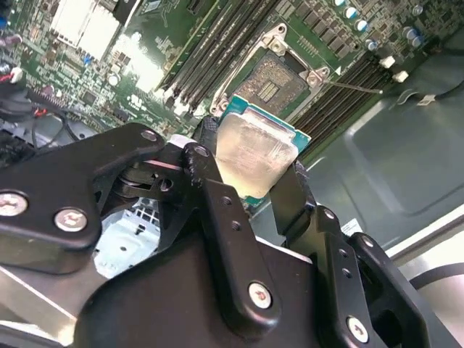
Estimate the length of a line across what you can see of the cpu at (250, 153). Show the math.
Physical size ≈ 4.1 cm
Edge pixels: (217, 133), (283, 173)
Size in pixels = √((283 − 217)² + (173 − 133)²) = 77 px
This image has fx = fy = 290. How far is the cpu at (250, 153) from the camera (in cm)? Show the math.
Distance from the camera = focal length × physical size ÷ size in pixels = 290 × 4.1 ÷ 77 = 15.4 cm
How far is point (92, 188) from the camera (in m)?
0.072
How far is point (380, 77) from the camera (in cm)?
26.2
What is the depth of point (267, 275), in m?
0.068
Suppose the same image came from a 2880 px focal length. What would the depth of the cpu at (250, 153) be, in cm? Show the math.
Distance from the camera = focal length × physical size ÷ size in pixels = 2880 × 4.1 ÷ 77 = 153.4 cm
